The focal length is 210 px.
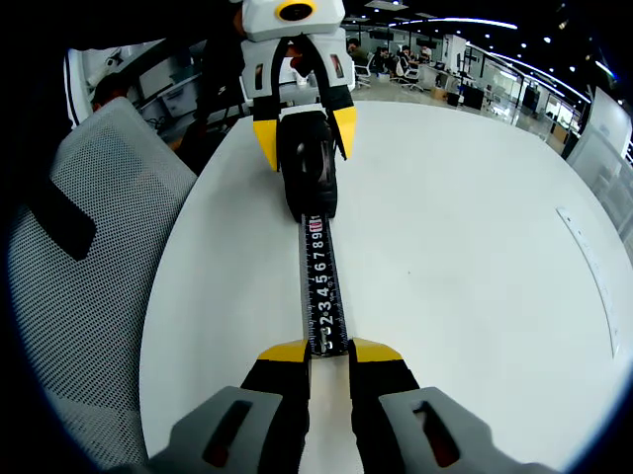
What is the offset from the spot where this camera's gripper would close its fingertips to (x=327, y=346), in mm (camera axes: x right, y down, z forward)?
(-2, -3, -16)

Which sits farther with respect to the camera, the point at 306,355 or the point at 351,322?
the point at 351,322

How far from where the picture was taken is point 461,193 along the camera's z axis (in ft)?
0.682

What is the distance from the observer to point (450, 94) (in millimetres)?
2777

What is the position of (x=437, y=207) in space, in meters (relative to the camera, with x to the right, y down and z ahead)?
(0.119, -0.037, 0.194)

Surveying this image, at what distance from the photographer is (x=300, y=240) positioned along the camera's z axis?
0.552 feet

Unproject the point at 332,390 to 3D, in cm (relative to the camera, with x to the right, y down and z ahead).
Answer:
(0.6, 9.1, 10.6)

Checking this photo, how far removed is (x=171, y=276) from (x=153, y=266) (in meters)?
0.059

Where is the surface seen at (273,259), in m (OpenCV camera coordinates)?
(-0.041, 0.014, 0.170)

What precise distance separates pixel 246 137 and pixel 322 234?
298 millimetres

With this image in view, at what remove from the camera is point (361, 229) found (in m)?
0.183

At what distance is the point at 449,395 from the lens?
92 millimetres

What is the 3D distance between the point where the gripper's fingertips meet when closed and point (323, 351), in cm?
1.8

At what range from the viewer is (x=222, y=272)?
165 mm

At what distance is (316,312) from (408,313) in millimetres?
65

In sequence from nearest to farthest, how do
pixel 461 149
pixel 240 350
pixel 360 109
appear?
pixel 240 350 → pixel 461 149 → pixel 360 109

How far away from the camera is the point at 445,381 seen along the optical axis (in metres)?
0.099

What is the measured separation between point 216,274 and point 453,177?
0.962ft

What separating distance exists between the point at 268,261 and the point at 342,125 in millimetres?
134

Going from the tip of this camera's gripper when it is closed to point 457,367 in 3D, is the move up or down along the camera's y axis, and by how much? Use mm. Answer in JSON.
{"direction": "down", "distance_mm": 24}

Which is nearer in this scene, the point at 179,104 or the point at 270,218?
the point at 270,218

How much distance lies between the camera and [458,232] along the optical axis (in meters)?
0.173

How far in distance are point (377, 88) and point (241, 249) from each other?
4.572m

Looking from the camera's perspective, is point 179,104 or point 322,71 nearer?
point 322,71

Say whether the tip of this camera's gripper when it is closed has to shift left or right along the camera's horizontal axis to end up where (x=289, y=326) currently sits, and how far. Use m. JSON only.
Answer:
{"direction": "left", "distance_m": 0.027}

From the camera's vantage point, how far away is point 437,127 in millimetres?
336

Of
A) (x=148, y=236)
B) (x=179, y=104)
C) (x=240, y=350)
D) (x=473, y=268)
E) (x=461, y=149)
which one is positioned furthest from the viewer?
(x=179, y=104)
